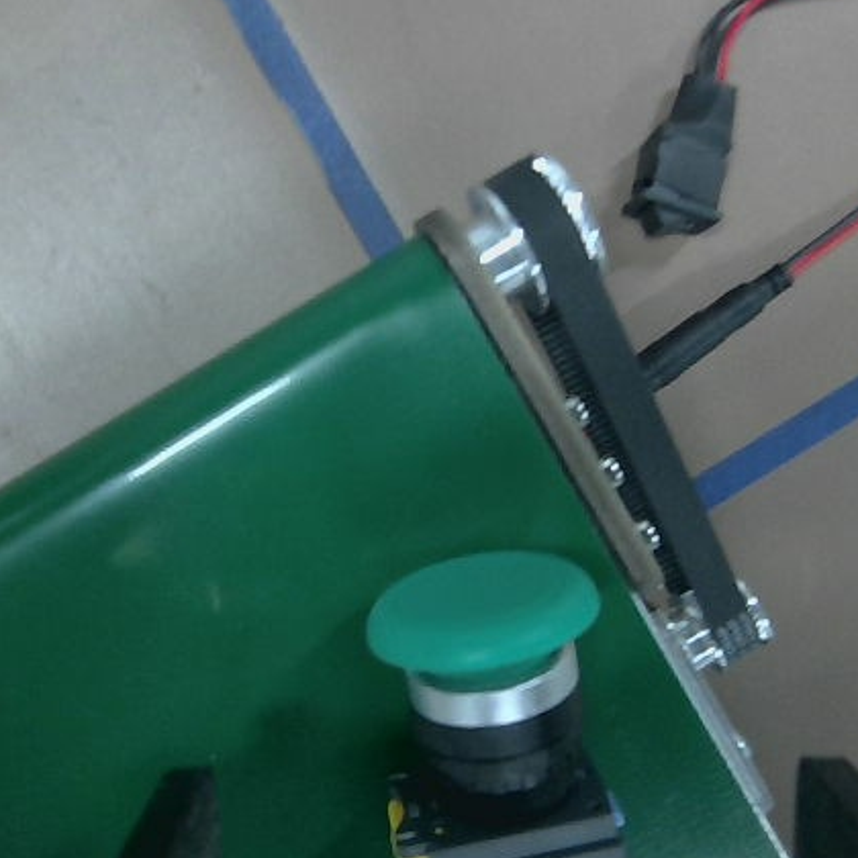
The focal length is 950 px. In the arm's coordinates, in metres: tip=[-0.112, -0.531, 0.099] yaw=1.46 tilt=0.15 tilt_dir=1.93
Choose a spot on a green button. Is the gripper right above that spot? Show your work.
Green button: pixel (474, 622)
Going straight down, the gripper lands at: (491, 769)
Offset right in the picture ≈ -0.002 m
Offset up in the picture ≈ 0.025 m
Picture right, in the arm's axes = (cos(yaw), sin(yaw)) = (cos(1.46), sin(1.46)) = (0.111, 0.994)
Picture up, in the arm's axes = (-sin(yaw), cos(yaw)) = (-0.994, 0.111)
Move = offset right × picture right + offset up × picture up = -0.002 × (0.111, 0.994) + 0.025 × (-0.994, 0.111) = (-0.025, 0.001) m
Goal = tip + move = (-0.112, -0.531) + (-0.025, 0.001) = (-0.137, -0.530) m
Distance to move = √((-0.025)² + 0.001²) = 0.025 m
Lined up (within 0.02 m)? 0.025 ≥ 0.02, so no
